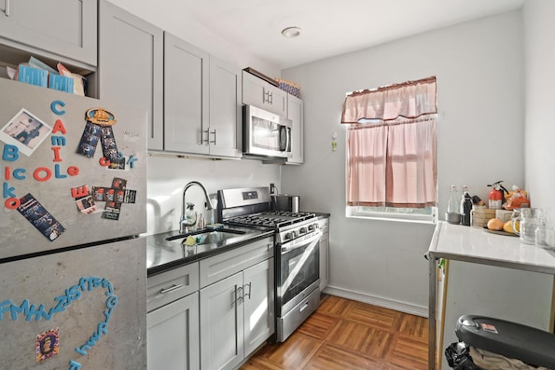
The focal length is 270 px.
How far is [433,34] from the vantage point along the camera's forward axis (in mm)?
2652

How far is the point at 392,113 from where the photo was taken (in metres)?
2.80

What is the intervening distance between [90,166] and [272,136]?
1803 mm

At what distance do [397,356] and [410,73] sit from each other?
252 cm

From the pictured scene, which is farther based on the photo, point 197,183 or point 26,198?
point 197,183

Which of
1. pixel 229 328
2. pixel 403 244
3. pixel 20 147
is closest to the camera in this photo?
pixel 20 147

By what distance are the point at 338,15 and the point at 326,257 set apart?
2383 mm

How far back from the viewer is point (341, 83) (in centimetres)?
311

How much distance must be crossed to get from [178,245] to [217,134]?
2.93 ft

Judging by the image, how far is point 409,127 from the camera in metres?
2.76

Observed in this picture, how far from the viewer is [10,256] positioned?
0.84 metres

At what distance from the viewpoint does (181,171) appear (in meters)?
2.24

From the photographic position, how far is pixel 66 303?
0.95m

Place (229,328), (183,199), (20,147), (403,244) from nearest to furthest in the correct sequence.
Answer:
1. (20,147)
2. (229,328)
3. (183,199)
4. (403,244)

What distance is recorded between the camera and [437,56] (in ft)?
8.65

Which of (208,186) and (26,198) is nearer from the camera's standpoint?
(26,198)

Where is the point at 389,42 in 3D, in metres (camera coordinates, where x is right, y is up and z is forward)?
(1.13, 1.45, 2.85)

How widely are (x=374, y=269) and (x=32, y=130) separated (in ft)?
9.73

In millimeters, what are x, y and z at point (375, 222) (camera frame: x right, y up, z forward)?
(1037, -399, 2947)

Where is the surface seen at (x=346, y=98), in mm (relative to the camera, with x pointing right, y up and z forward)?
(754, 950, 3058)

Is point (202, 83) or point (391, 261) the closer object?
point (202, 83)

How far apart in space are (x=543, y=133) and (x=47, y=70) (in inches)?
108

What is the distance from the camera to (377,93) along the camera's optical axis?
2878mm
